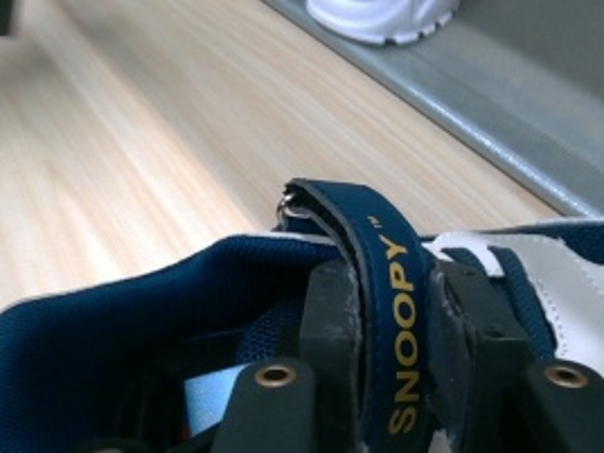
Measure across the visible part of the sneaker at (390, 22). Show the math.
Physical size ≈ 7.1 cm
Edges: (321, 22), (445, 22)
Size in the image = 445 - 321 = 124 px
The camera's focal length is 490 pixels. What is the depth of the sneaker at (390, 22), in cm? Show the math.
Distance from the camera = focal length · physical size / size in the image = 490 · 7.1 / 124 = 28.1 cm
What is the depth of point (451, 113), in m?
0.25
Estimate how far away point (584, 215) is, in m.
0.21
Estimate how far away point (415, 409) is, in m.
0.09
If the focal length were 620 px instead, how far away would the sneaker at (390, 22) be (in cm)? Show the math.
Distance from the camera = focal length · physical size / size in the image = 620 · 7.1 / 124 = 35.5 cm
